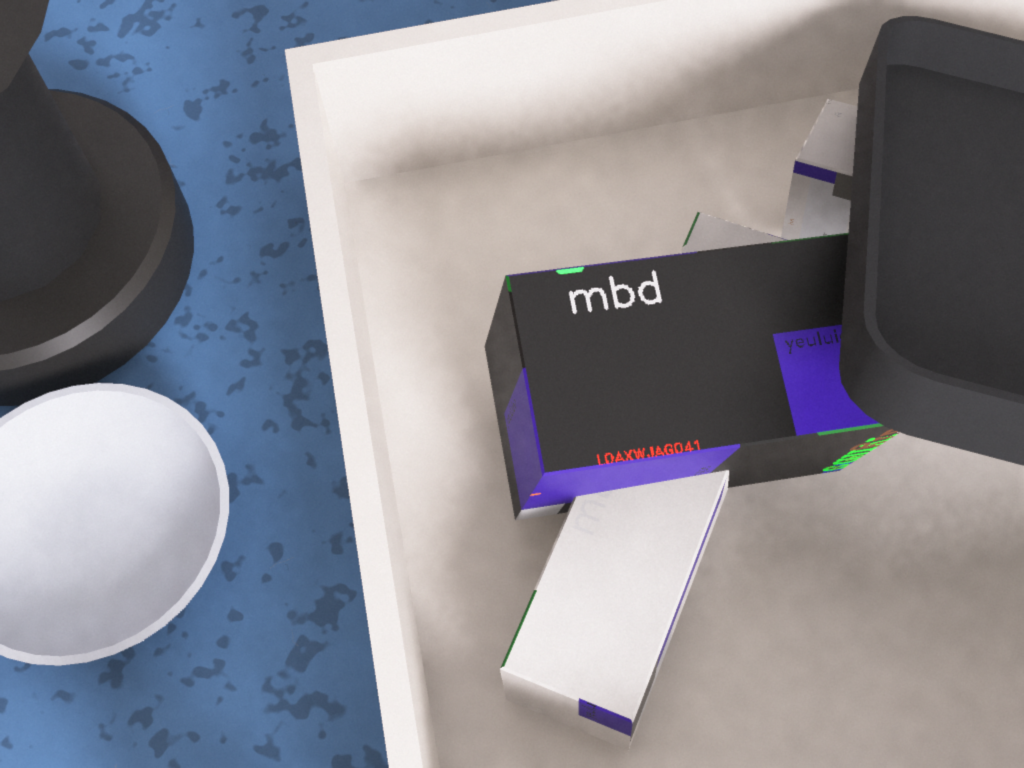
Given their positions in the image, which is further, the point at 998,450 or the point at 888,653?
the point at 888,653

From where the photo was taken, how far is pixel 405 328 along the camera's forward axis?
0.504m

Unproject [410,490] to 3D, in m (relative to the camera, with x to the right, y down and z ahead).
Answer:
(-0.036, 0.038, 0.473)

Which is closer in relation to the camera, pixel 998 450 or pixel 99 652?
pixel 998 450

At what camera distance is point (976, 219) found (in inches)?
16.74

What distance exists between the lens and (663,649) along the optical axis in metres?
0.419

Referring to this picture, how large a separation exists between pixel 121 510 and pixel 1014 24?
393 millimetres

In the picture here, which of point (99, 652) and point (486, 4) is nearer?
point (99, 652)

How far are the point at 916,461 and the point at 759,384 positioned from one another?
102mm

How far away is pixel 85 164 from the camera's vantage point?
48.6 centimetres

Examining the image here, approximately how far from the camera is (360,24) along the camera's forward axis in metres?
0.578

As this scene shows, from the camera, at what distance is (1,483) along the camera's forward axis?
470 millimetres

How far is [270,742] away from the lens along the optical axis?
438mm

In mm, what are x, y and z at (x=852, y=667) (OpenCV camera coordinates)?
(112, 94, 437)

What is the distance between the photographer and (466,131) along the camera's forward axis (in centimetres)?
52.2

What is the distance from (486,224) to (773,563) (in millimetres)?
174

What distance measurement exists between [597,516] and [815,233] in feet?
0.475
